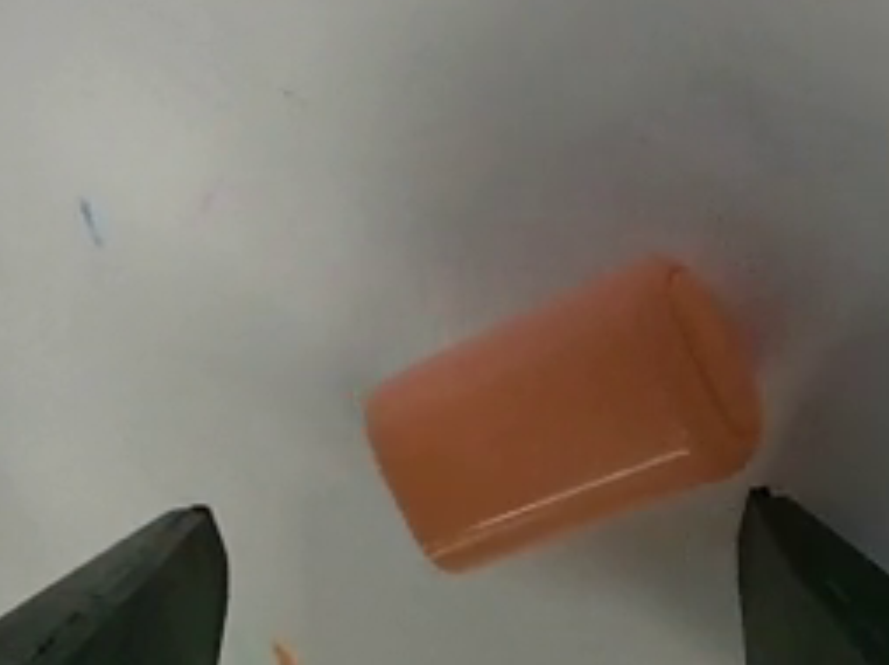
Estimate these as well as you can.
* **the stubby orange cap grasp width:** 2.4 centimetres
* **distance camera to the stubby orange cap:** 14.3 centimetres
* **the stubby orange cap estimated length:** 4.3 centimetres
